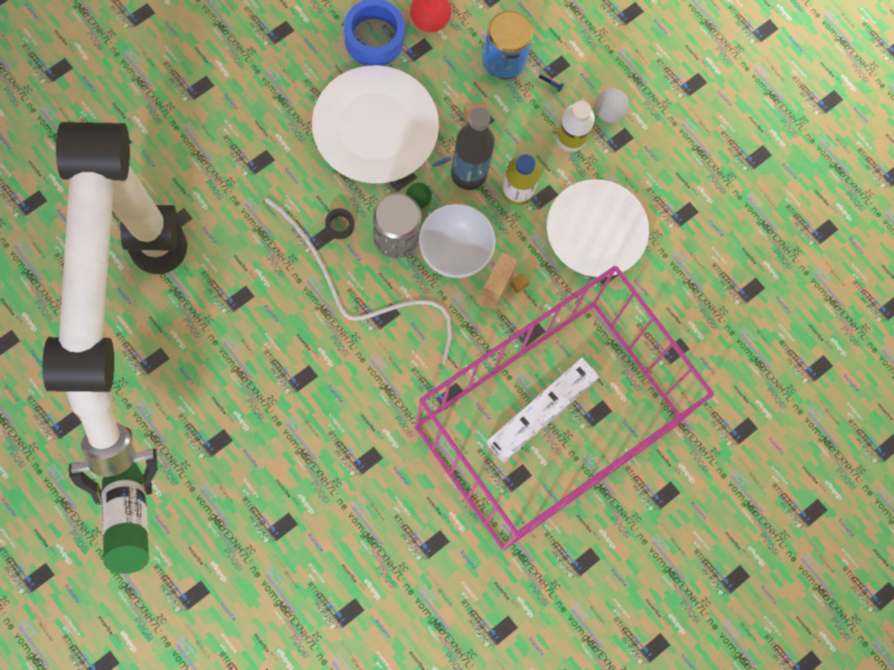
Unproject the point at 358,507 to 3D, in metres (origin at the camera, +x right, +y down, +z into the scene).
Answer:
(-0.137, 0.266, 2.129)

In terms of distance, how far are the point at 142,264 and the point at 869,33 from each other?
4.240 ft

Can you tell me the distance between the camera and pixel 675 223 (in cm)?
227.5

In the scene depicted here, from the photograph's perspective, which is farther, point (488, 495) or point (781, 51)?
point (781, 51)

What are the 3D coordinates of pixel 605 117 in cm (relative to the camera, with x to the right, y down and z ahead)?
(26.1, -35.9, 227.7)

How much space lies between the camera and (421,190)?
87.35 inches

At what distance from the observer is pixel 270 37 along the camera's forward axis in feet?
7.599

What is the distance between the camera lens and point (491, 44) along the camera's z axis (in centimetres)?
222.8

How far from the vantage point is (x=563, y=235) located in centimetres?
225.0

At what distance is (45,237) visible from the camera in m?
2.207

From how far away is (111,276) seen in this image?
2.197 metres

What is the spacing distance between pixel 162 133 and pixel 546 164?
63.4 centimetres

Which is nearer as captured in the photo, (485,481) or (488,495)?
(488,495)

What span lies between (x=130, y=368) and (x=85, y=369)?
0.451m

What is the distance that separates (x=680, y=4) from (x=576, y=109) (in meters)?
0.342

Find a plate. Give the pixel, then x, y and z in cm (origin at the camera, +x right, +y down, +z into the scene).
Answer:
(375,124), at (-11.8, -34.9, 228.4)

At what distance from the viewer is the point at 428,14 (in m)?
2.279

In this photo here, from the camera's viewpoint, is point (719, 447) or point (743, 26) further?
point (743, 26)
